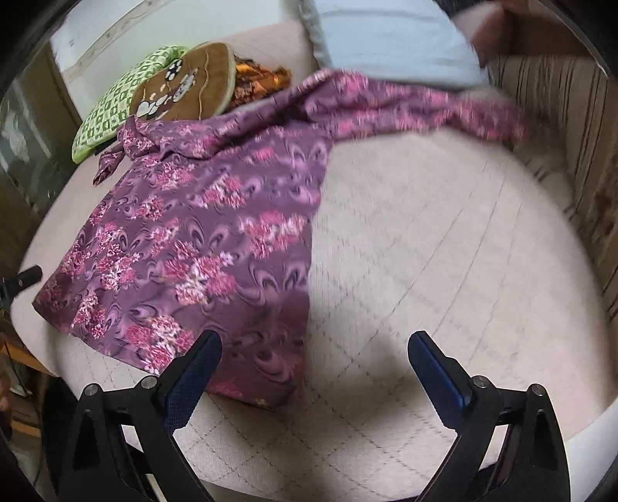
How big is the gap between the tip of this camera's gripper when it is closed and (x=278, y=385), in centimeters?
4.2

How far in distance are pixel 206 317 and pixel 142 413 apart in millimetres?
131

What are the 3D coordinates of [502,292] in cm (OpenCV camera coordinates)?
(16.2, 2.4, 15.4)

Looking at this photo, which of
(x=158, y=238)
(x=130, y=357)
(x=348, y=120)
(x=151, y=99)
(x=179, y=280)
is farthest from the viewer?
(x=151, y=99)

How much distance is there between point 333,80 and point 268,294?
0.309 meters

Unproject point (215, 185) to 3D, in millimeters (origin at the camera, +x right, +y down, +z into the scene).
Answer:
(-105, -85, 232)

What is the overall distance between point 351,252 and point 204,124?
0.365 meters

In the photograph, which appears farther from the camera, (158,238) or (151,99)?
(151,99)

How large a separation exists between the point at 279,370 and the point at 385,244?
131mm

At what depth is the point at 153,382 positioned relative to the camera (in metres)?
0.063

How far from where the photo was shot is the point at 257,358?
147 mm

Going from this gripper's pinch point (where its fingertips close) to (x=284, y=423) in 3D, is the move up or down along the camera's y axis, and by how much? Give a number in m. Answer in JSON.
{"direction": "down", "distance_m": 0.069}

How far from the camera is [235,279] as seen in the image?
0.631 ft

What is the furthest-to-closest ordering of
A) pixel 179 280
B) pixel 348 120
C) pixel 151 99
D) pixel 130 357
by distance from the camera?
pixel 151 99 → pixel 348 120 → pixel 179 280 → pixel 130 357

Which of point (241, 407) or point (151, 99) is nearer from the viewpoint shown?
point (241, 407)

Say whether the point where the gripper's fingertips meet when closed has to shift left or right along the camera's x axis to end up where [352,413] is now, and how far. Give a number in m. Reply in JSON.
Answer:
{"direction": "right", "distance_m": 0.024}

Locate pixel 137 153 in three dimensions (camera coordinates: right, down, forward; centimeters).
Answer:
(-37.1, -23.5, 36.1)

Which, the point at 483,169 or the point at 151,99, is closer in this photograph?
the point at 483,169

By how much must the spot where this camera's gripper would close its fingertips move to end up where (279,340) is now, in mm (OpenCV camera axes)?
(-24, 15, 27)

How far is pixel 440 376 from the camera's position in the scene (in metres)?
0.074

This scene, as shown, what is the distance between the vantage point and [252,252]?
0.204 metres

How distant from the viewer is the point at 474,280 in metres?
0.165

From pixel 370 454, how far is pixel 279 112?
39.3 cm

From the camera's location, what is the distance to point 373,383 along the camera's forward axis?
138 millimetres

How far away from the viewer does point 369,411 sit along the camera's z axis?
12.8cm

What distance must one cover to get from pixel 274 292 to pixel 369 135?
25.5 centimetres

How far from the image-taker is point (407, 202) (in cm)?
22.2
